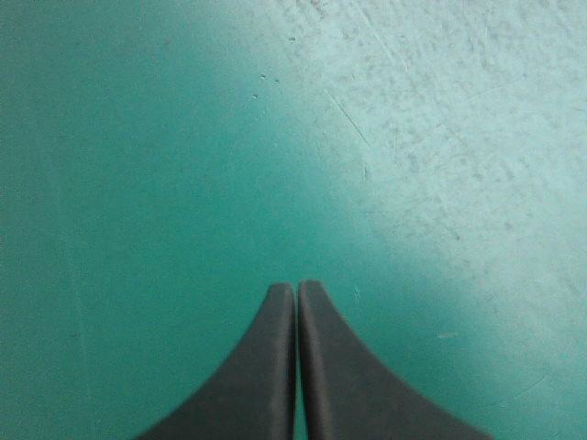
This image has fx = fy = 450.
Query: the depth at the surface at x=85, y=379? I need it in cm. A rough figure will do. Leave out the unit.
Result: 30
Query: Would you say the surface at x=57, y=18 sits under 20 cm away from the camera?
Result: Nope
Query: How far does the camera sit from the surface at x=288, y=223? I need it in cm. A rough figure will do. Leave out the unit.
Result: 28
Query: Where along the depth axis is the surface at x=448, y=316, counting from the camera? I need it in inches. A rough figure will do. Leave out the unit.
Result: 10
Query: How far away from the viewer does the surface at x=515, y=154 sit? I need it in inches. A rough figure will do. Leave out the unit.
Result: 10
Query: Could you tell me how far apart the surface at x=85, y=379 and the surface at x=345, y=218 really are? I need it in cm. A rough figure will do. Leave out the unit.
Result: 20
